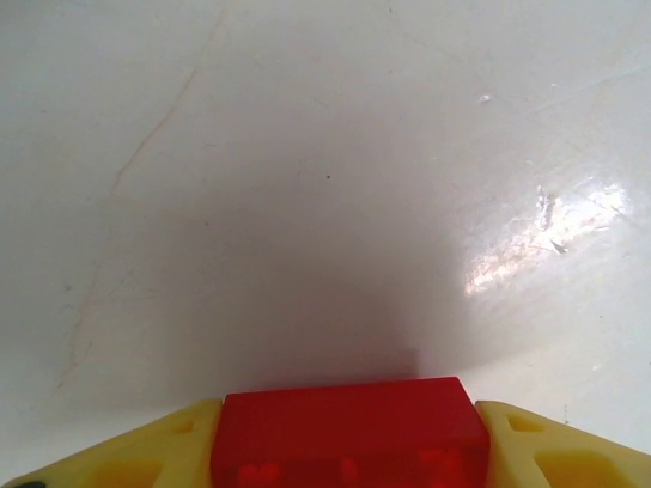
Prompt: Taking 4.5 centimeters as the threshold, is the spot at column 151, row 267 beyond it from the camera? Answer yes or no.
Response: Yes.

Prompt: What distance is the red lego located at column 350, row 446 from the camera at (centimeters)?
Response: 7.6 centimeters.

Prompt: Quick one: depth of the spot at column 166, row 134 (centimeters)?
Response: 8.6 centimeters.

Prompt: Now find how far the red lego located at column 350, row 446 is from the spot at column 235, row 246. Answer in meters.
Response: 0.043 meters.

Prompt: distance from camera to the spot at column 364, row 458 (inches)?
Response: 3.0 inches.

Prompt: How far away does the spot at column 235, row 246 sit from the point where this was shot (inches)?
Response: 3.7 inches.

